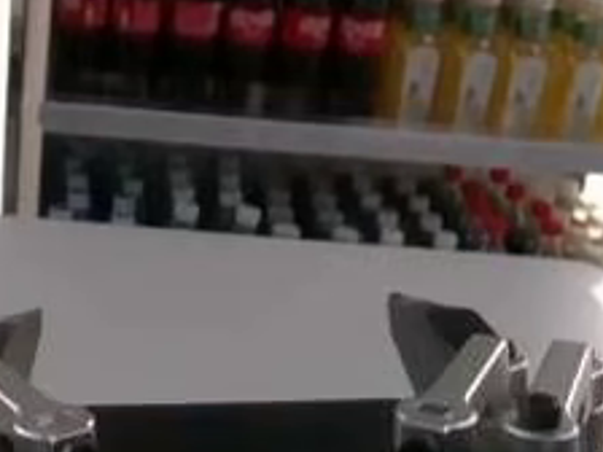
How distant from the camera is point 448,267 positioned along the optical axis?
0.620 m

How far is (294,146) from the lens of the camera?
44.73 inches

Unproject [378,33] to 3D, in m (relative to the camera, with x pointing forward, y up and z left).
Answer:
(1.123, 0.243, -0.094)

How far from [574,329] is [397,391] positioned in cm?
14.7

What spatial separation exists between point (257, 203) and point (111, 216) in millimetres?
211

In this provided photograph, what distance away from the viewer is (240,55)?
3.645 feet

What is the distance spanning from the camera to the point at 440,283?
593 millimetres

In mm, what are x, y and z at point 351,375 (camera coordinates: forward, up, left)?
(472, -75, -24)

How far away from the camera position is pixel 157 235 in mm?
590

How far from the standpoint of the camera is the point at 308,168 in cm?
142.0

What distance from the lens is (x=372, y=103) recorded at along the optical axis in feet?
3.883

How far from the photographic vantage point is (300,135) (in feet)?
3.717

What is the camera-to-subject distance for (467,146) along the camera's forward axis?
1177 mm

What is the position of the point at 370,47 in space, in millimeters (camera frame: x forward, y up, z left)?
(1130, 228, -85)
